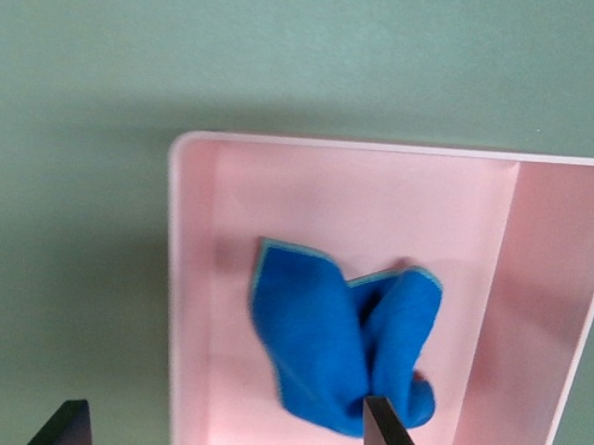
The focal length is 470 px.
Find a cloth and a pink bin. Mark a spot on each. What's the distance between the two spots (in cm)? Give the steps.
Cloth: pixel (343, 341), depth ≈ 32.7 cm
Pink bin: pixel (516, 230), depth ≈ 34.4 cm
Offset across the image ≈ 15.3 cm
Depth offset = 34.4 - 32.7 = 1.7 cm
Total distance = √(offset across the image² + depth offset²) = √(15.3² + 1.7²) = 15.4 cm
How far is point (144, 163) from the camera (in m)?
0.350
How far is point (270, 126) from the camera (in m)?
0.338
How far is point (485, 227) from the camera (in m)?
0.358
